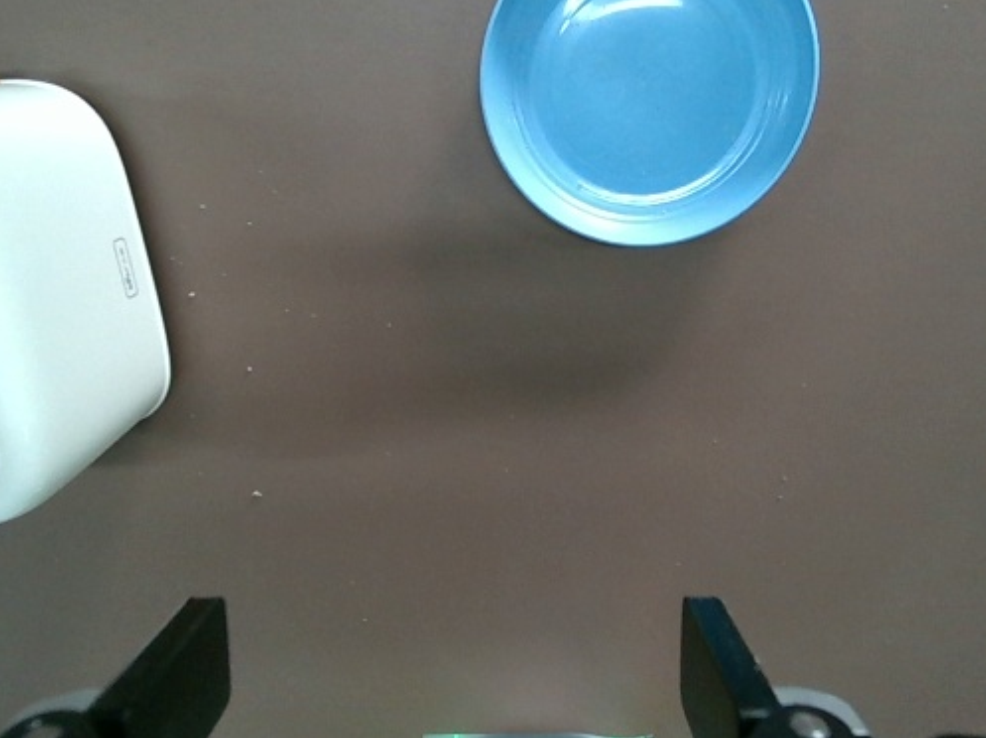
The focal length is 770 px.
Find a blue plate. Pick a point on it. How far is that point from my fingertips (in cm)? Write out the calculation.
Where the fingertips would meet: at (458, 612), depth ≈ 16.4 cm
Blue plate: at (651, 40), depth ≈ 46.3 cm
Ahead = object depth - fingertip depth = 46.3 - 16.4 = 29.9 cm
Right of the fingertips ≈ 9.8 cm
Down from the fingertips ≈ -23.2 cm
Distance = sqrt(ahead^2 + right^2 + down^2) = sqrt(29.9^2 + 9.8^2 + (-23.2)^2) = 39.1 cm
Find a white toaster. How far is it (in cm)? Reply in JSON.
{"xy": [16, 352], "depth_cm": 37.9}
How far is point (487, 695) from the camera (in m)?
0.63
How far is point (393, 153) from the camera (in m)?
0.49
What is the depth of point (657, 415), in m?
0.55
